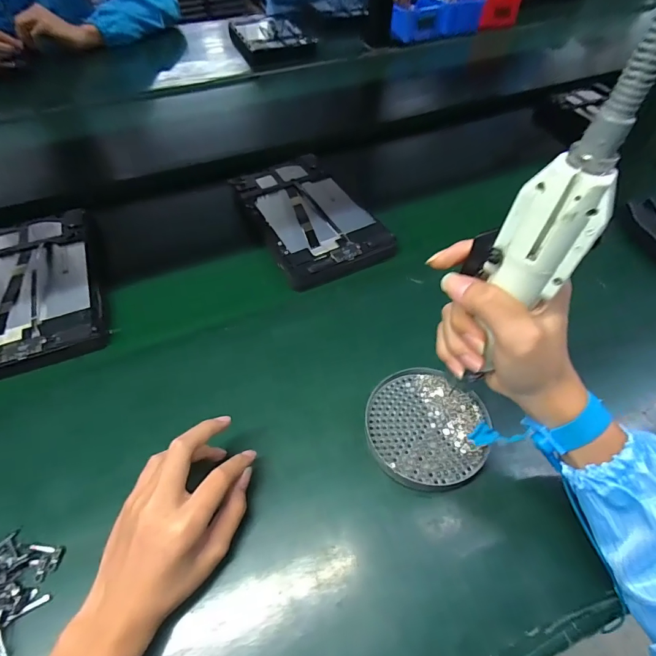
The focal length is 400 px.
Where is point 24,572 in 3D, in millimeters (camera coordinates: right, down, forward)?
(-239, 193, 314)

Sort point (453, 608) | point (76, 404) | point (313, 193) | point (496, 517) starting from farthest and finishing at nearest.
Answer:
1. point (313, 193)
2. point (76, 404)
3. point (496, 517)
4. point (453, 608)

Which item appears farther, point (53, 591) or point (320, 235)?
point (320, 235)

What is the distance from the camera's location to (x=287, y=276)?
49.4cm

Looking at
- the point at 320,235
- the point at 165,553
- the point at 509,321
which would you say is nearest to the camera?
the point at 509,321

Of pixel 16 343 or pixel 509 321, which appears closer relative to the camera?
pixel 509 321

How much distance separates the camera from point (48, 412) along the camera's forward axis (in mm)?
377

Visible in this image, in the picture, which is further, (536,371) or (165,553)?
(165,553)

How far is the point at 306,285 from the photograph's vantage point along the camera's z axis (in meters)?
0.489

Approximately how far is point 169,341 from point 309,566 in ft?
0.890

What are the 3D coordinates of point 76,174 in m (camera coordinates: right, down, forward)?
(-0.755, -0.462, 1.199)

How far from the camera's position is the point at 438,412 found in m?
0.383

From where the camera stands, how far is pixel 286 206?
57.4 centimetres

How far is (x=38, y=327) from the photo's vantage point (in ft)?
1.439

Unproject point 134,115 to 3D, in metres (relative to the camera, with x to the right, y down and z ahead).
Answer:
(-0.568, -0.624, 1.170)

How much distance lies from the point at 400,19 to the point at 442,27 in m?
0.105

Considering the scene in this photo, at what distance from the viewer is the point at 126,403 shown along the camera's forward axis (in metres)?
0.393

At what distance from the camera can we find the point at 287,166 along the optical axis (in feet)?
2.065

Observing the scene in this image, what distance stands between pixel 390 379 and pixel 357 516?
0.434ft

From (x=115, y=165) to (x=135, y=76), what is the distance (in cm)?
27.2

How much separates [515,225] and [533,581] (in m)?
0.277

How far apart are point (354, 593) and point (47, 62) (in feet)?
4.055

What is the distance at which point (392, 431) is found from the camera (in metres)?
0.375
